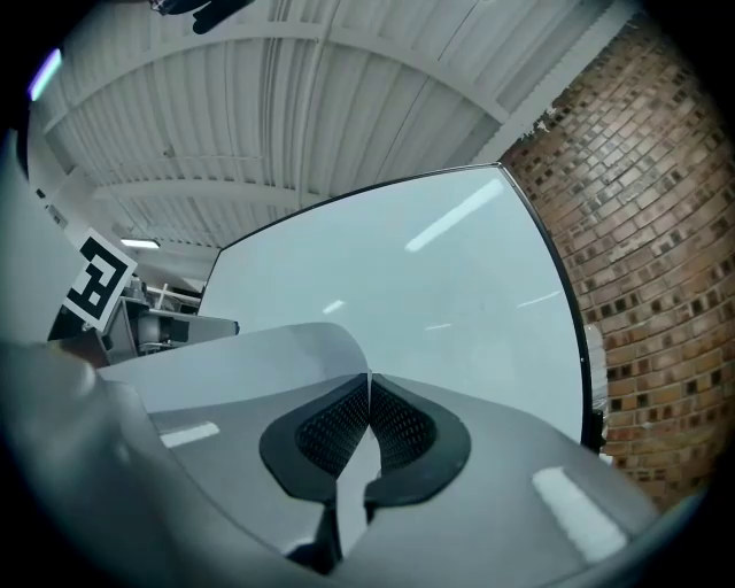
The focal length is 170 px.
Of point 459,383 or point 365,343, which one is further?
point 365,343

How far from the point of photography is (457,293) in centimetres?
25.9

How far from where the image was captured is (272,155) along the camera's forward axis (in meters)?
1.089

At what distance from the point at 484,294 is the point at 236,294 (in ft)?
2.085

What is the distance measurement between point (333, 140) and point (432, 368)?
1.550 metres

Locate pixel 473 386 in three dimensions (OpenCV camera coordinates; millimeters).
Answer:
(148, 135, 203)

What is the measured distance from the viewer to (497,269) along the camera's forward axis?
0.820 feet

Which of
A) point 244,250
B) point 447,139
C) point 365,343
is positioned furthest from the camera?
point 447,139

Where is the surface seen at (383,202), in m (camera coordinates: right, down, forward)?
(0.036, -0.209, 0.386)

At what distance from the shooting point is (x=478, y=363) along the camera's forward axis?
8.38 inches

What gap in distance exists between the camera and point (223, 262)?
0.584 meters

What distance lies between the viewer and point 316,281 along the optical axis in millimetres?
363

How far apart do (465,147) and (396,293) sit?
1.499 m

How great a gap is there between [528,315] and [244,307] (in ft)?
2.087

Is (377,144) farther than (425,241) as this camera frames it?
Yes

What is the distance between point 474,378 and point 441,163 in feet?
5.370

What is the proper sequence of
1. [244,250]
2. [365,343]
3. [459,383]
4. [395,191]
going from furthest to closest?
1. [244,250]
2. [395,191]
3. [365,343]
4. [459,383]

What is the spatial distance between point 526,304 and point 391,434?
10.97 inches

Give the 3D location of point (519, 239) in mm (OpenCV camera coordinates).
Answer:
(279, -94, 252)

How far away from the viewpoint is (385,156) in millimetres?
1205

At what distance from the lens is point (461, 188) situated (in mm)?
332

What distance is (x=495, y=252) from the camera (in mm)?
261

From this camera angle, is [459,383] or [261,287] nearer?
[459,383]
